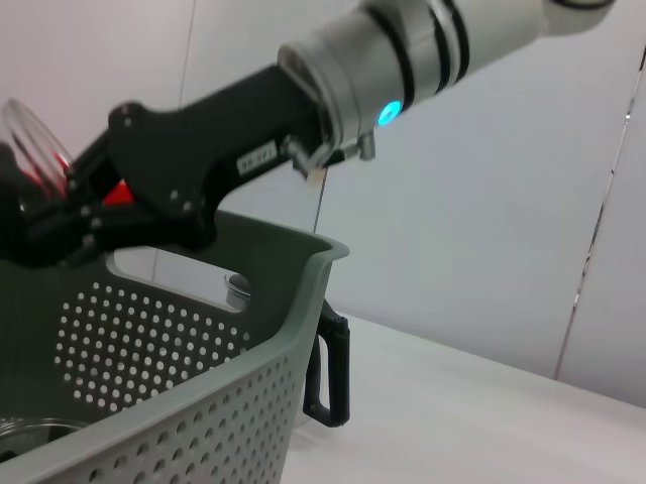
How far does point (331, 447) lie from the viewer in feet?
1.71

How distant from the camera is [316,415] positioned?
1.692 feet

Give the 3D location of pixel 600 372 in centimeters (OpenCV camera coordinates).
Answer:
(37.7, 16.9, 82.6)

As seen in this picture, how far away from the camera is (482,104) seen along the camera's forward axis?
0.84 meters

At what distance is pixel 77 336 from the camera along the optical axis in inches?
17.02

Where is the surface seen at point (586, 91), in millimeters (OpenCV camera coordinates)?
(344, -198, 792)

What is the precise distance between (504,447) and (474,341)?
30.0 cm

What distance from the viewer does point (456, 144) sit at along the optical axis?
856mm

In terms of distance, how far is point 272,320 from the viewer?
381mm

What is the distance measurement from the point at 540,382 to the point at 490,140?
12.88 inches

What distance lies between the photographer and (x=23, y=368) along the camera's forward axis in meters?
0.43

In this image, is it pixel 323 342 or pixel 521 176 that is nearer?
pixel 323 342

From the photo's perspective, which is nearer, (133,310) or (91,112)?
(133,310)

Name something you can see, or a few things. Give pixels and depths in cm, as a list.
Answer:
- bin (202, 404): 22.2 cm

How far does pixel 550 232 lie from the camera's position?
0.83 meters

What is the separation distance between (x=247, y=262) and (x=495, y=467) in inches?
12.40

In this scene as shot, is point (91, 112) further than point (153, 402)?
Yes

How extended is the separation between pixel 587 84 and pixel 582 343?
0.34 m
